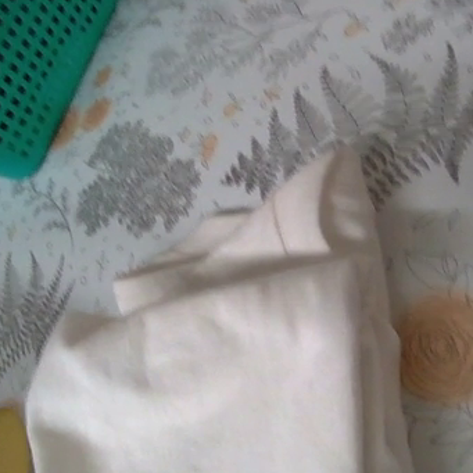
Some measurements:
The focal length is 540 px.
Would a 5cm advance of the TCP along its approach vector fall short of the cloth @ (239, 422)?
Yep
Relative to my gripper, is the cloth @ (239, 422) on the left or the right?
Left
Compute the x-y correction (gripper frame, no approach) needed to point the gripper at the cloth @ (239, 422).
1.7cm to the left; 7.5cm down
